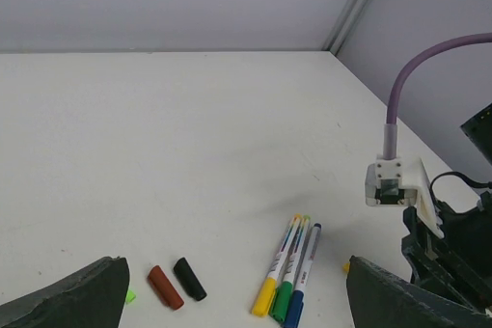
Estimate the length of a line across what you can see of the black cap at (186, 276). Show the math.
Real size ≈ 3.9 cm
Edges: (177, 262), (200, 299)
Size in the image = √((200 - 177)² + (299 - 262)²) = 44 px
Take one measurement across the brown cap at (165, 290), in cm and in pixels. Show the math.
Real size ≈ 4.1 cm
Edges: (151, 270), (178, 309)
Size in the image = √((178 - 151)² + (309 - 270)²) = 47 px
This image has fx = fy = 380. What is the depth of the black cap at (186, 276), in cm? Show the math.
Depth = focal length × real size / size in the image = 380 × 3.9 / 44 = 33.7 cm
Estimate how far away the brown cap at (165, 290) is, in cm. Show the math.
Depth = focal length × real size / size in the image = 380 × 4.1 / 47 = 33.1 cm
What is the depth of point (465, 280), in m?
0.31
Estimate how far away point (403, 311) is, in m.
0.10
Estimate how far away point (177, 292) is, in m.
0.33
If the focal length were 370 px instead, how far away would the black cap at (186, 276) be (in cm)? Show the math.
Depth = focal length × real size / size in the image = 370 × 3.9 / 44 = 32.8 cm
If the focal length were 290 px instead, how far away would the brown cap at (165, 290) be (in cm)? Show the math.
Depth = focal length × real size / size in the image = 290 × 4.1 / 47 = 25.3 cm
